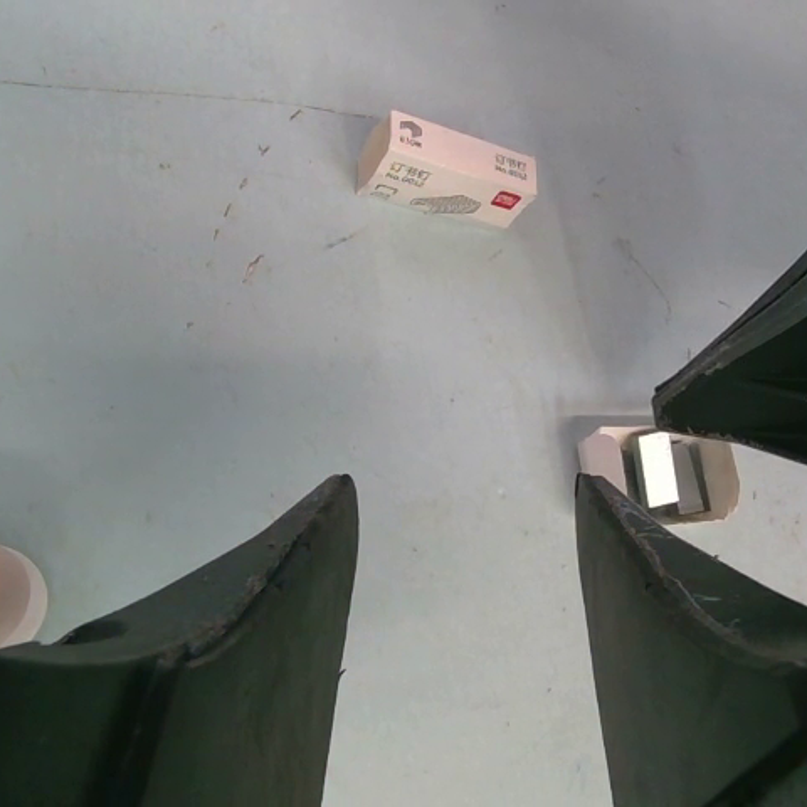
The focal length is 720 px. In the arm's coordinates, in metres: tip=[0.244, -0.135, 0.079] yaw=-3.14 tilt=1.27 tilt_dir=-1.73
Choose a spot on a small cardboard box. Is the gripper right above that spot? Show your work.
Small cardboard box: at (436, 172)
Going straight down, the gripper lands at: (352, 544)
Error right in the picture ≈ 0.011 m
Error up in the picture ≈ 0.115 m
Picture right, in the arm's axes = (cos(yaw), sin(yaw)) = (cos(-3.14), sin(-3.14)) = (-1.000, -0.002)
Picture up, in the arm's axes = (-sin(yaw), cos(yaw)) = (0.002, -1.000)
Move = error right × picture right + error up × picture up = 0.011 × (-1.000, -0.002) + 0.115 × (0.002, -1.000) = (-0.011, -0.115) m
Target = tip + move = (0.244, -0.135) + (-0.011, -0.115) = (0.233, -0.250) m
Distance to move = √((-0.011)² + (-0.115)²) = 0.116 m
Lined up (within 0.02 m)? 0.116 ≥ 0.02, so no
